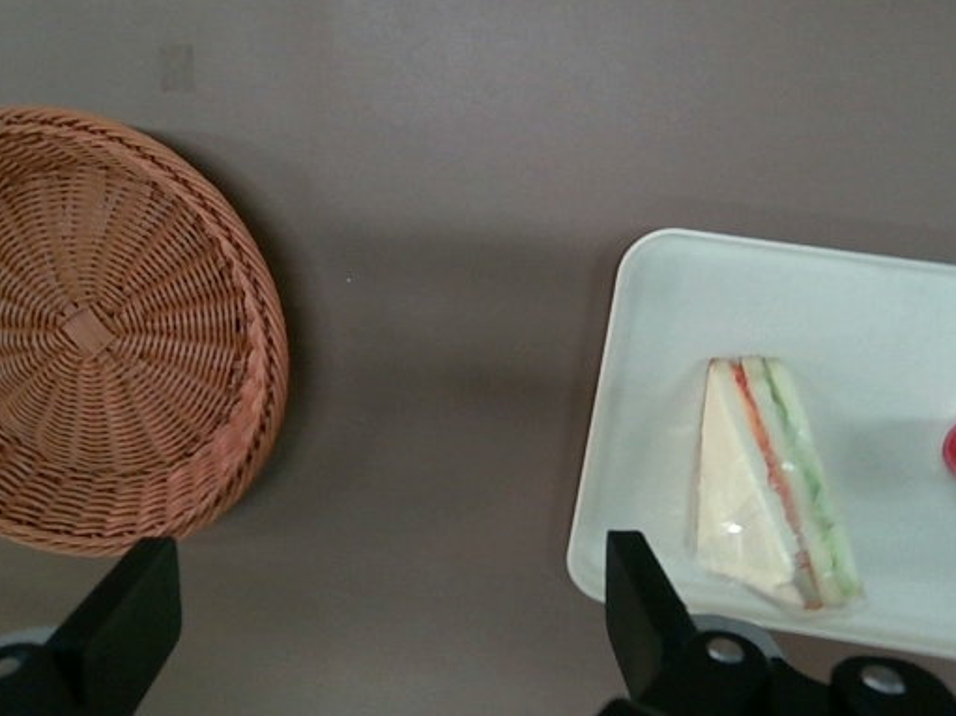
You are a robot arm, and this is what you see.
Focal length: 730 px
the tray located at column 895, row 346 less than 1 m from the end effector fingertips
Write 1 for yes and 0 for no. 1
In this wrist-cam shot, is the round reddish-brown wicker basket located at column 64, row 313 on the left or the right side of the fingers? left
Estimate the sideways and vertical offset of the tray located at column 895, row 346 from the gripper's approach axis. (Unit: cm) 30.0 right, 3.9 down
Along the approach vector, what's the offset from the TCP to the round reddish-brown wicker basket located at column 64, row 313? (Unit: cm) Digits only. 33.6
